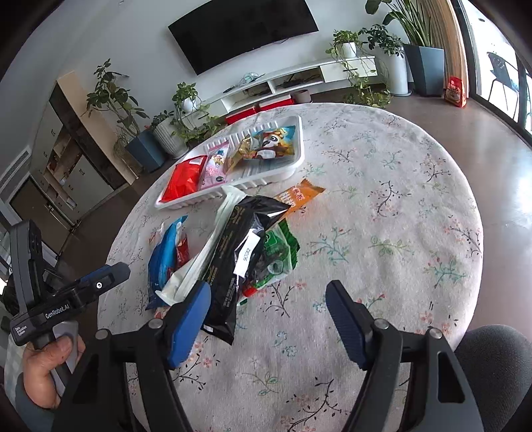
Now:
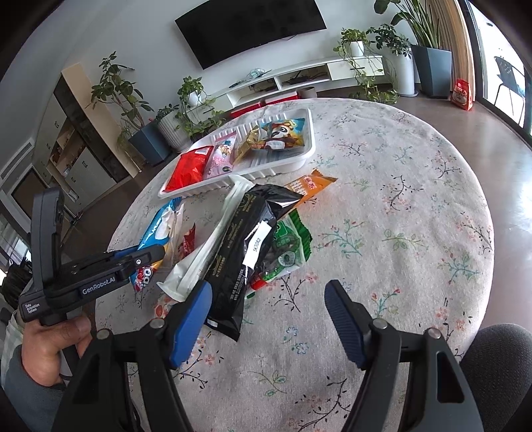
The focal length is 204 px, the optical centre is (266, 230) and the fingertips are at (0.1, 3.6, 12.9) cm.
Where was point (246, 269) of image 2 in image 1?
[237, 278]
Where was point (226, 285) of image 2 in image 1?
[219, 293]
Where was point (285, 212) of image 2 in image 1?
[274, 222]
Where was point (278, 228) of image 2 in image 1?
[268, 237]
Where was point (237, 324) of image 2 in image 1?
[230, 329]
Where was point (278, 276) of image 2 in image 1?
[268, 283]
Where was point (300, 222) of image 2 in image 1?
[288, 232]
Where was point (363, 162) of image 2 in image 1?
[352, 169]
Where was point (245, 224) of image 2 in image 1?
[235, 235]
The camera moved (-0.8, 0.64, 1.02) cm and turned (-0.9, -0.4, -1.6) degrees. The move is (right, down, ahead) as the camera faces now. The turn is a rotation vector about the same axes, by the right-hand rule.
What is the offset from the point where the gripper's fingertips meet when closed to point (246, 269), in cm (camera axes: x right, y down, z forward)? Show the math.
Match in image 1: (237, 278)
Lens distortion: small
Corrected for the turn = (237, 278) rotated by (0.9, 0.4, 1.6) degrees = (237, 274)
Shift in x = 237 − 246 = -9 px, too small to triangulate
Estimated depth ≈ 15.8 cm
Right of the camera = (x − centre x) × depth ÷ focal length = (246 − 266) × 15.8 ÷ 204 = -1.5 cm
Down from the camera = (y − centre y) × depth ÷ focal length = (269 − 230) × 15.8 ÷ 204 = 3.0 cm
Offset = (right, down, depth) − fingertips = (-1.5, 3.0, 15.8) − (0.1, 3.6, 12.9) = (-1.6, -0.6, 2.9) cm
Between the fingers? no
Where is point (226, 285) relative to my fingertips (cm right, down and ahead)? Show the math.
Match in image 1: (219, 293)
Lens distortion: small
Corrected for the turn = (219, 293) rotated by (0.9, 0.4, 1.6) degrees = (219, 288)
Shift in x = 219 − 226 = -7 px, too small to triangulate
Estimated depth ≈ 15.5 cm
Right of the camera ≈ -3.2 cm
Down from the camera ≈ 4.3 cm
Offset = (right, down, depth) − fingertips = (-3.2, 4.3, 15.5) − (0.1, 3.6, 12.9) = (-3.3, 0.7, 2.6) cm
Between the fingers? no
